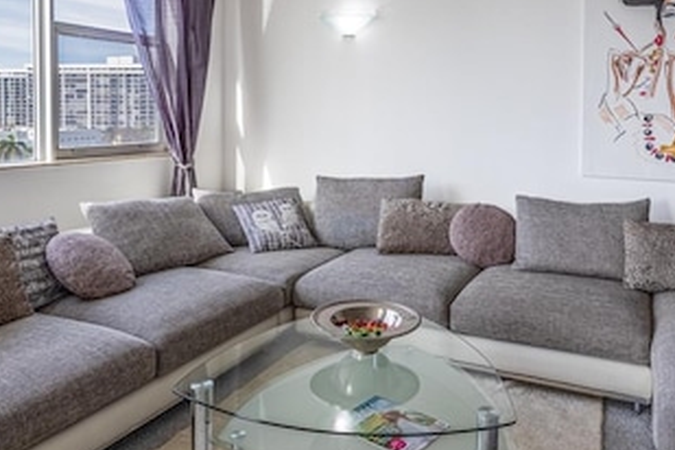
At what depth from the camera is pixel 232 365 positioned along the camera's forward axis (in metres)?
2.11

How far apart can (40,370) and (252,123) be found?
243 cm

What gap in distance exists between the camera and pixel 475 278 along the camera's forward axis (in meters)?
2.88

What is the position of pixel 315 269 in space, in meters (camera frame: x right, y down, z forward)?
(-0.10, 0.21, 3.09)

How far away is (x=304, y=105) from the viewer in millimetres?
3885

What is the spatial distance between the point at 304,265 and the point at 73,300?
1.06 metres

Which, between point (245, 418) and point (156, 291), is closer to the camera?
point (245, 418)

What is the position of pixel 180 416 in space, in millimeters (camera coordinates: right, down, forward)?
(-606, 735, 2531)

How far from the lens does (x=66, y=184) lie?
3253 millimetres

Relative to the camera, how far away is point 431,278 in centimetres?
282

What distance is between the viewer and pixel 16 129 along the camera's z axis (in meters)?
3.14

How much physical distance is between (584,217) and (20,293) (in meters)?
2.46

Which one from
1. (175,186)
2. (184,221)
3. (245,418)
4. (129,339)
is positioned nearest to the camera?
(245,418)

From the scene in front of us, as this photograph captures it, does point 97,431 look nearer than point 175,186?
Yes

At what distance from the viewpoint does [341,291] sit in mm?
2854

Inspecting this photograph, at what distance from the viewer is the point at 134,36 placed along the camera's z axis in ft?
11.2

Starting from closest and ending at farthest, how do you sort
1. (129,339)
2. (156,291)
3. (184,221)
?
(129,339), (156,291), (184,221)

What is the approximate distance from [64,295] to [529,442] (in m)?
1.96

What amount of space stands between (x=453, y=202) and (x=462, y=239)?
0.47 meters

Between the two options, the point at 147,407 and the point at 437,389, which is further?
the point at 147,407

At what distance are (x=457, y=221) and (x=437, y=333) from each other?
952 millimetres

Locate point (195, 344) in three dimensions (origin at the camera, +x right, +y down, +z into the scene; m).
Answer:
(-0.54, 0.45, 2.45)

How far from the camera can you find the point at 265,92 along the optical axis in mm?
4004
